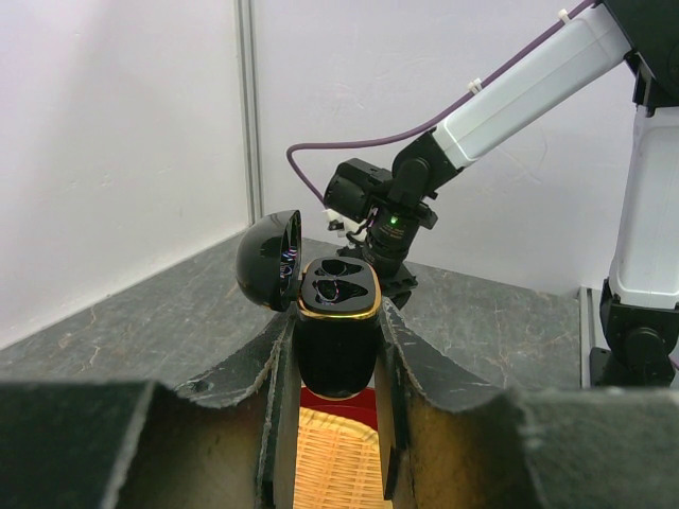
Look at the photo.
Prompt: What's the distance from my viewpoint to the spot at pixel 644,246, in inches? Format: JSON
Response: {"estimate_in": 15.9}

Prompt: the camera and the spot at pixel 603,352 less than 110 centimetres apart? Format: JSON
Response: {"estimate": true}

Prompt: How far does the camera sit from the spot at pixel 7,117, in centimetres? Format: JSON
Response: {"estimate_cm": 53.9}

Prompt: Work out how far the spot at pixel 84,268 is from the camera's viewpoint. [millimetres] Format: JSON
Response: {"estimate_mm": 676}

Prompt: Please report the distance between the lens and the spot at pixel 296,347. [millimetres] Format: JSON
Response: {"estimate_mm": 112}

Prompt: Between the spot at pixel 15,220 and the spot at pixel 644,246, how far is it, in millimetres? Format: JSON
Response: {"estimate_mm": 772}

